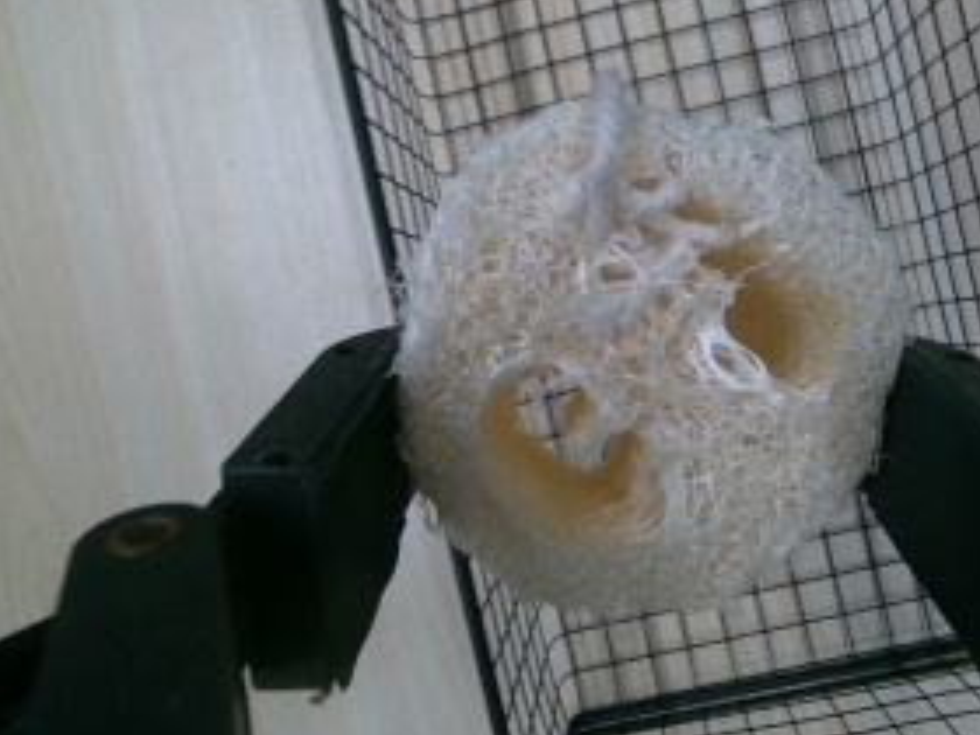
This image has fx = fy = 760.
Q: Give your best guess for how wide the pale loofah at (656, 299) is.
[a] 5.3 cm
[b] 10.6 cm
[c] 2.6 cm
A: a
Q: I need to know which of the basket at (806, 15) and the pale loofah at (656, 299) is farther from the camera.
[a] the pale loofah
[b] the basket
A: b
